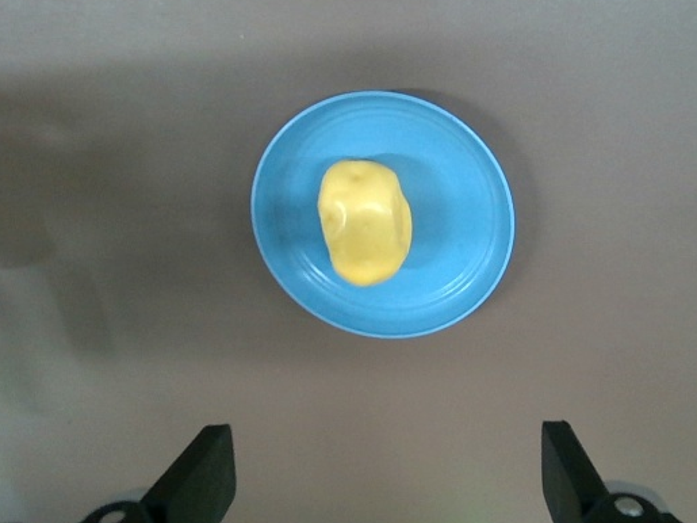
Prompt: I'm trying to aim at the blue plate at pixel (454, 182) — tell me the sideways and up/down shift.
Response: 3.6 cm to the right, then 7.7 cm up

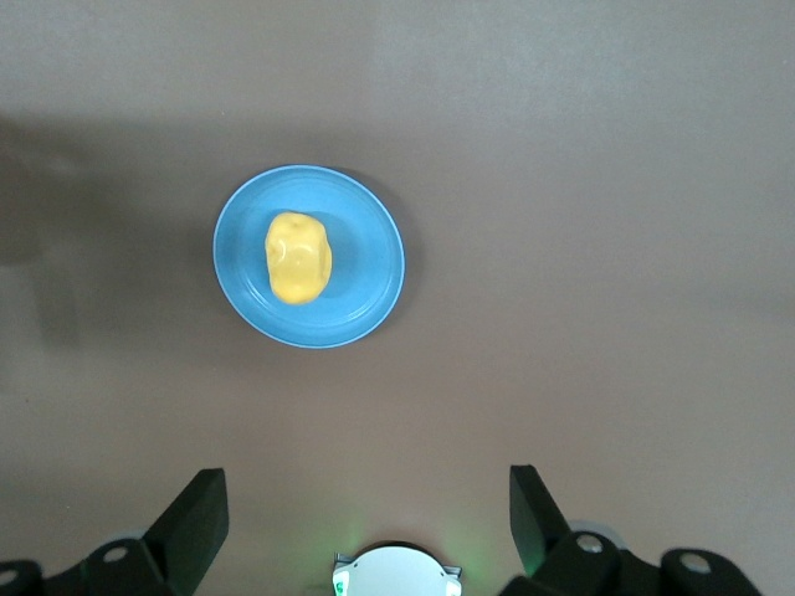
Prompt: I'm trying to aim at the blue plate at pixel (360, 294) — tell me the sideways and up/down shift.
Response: 2.9 cm to the left, then 2.3 cm up

